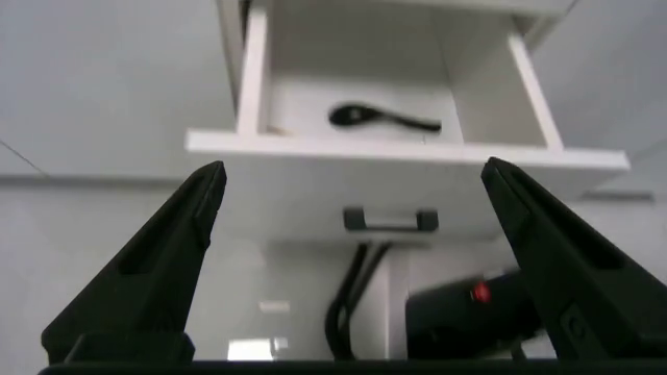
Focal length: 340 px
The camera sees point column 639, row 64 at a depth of forty-five centimetres.
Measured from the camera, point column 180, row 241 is nine centimetres away.
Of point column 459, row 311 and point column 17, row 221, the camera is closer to point column 459, row 311.
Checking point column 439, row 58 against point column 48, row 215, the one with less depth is point column 439, row 58.
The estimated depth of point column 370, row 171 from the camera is twenty-seven centimetres.
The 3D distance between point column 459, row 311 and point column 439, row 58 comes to forty-two centimetres.
